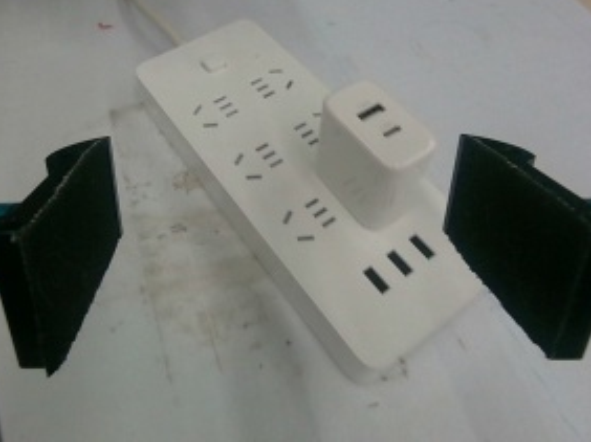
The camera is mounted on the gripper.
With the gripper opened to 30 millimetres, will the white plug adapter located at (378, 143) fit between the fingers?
No

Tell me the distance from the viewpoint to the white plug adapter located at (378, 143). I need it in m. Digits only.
0.179

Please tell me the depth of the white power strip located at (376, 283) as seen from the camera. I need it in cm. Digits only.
19.7

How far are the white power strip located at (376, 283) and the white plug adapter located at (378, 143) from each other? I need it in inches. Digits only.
2.4

